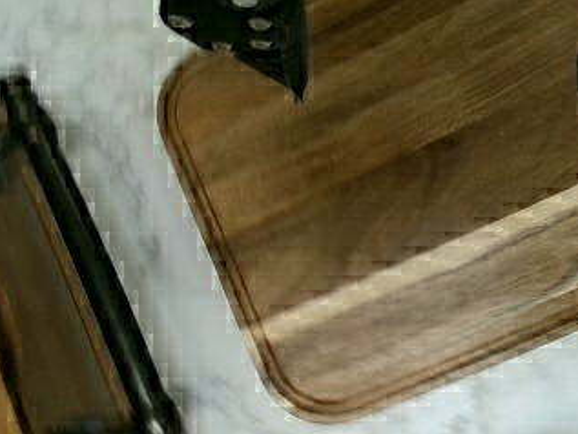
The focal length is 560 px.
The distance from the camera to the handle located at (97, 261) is 36.8 cm.
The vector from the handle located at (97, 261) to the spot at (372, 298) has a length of 18.6 cm.
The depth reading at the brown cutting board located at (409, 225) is 40.2 cm.
